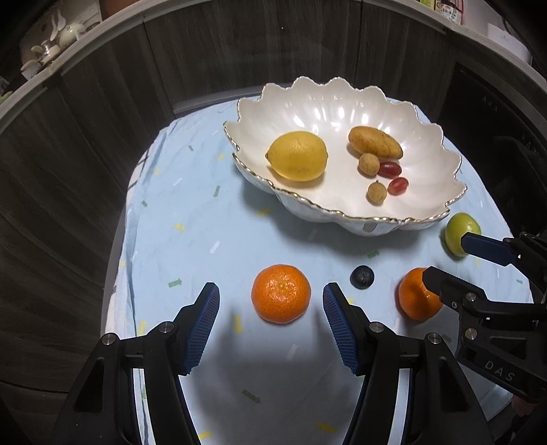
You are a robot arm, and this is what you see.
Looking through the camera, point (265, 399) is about 5.0 inches away.
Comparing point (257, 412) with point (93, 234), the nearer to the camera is point (257, 412).
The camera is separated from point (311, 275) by 7.1 inches.
